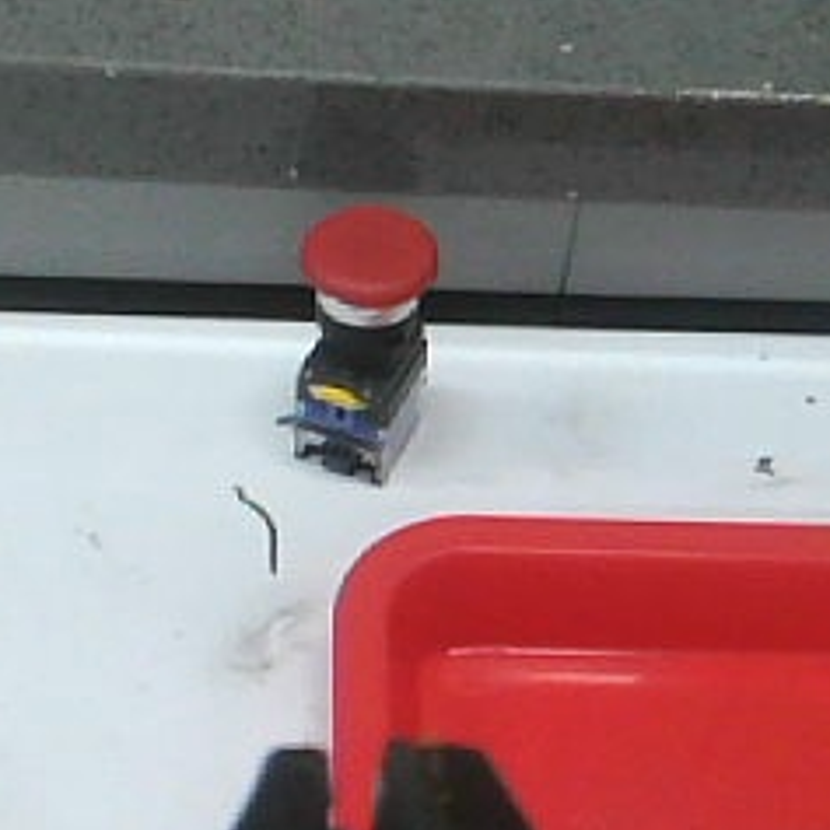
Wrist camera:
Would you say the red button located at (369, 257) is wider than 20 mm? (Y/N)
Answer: Y
